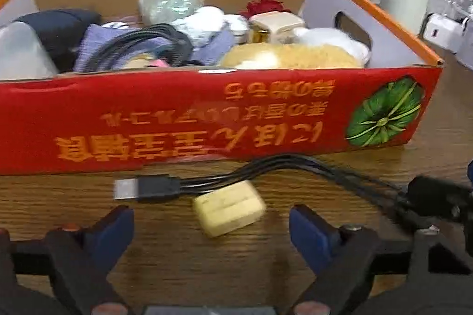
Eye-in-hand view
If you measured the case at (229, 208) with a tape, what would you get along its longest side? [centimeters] 3.4 centimeters.
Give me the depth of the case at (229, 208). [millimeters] 170 millimeters.
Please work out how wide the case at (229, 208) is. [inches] 0.9 inches.
